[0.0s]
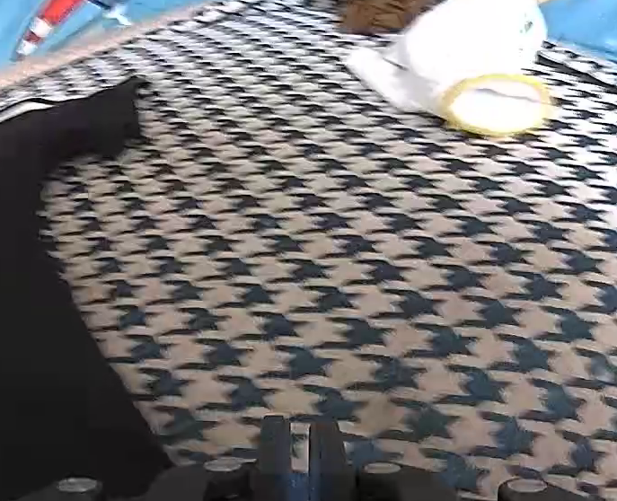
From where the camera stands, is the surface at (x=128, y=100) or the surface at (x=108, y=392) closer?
The surface at (x=108, y=392).
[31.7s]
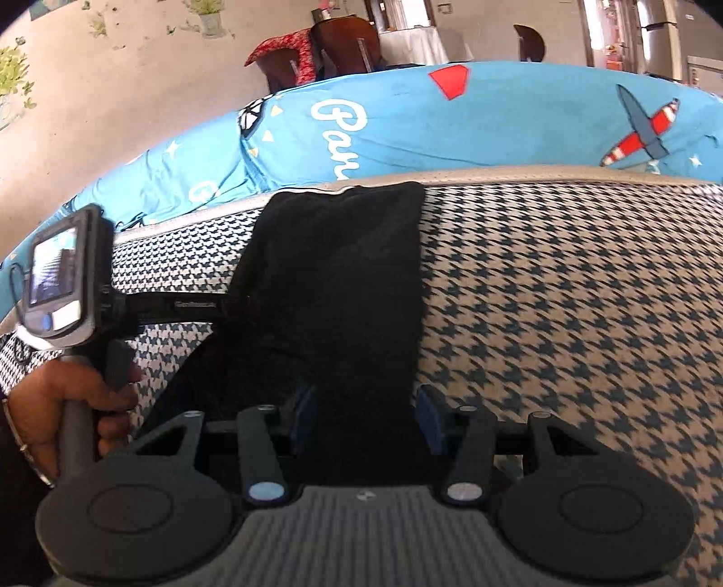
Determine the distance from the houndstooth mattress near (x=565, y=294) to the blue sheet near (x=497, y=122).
About 0.298 metres.
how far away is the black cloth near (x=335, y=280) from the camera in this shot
About 0.301 metres.
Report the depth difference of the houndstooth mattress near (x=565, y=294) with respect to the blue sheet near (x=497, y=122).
About -0.152 metres.
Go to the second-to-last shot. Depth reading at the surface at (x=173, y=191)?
About 0.368 metres.
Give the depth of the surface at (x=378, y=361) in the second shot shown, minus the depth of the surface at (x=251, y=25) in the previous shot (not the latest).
-0.356 metres.
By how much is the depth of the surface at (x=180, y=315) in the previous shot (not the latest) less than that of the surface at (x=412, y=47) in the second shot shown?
1.150 metres.
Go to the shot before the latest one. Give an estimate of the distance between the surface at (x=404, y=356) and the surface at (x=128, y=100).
About 0.279 metres.
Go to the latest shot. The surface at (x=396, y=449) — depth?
About 0.185 metres.
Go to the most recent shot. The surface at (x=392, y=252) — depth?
About 0.305 metres.
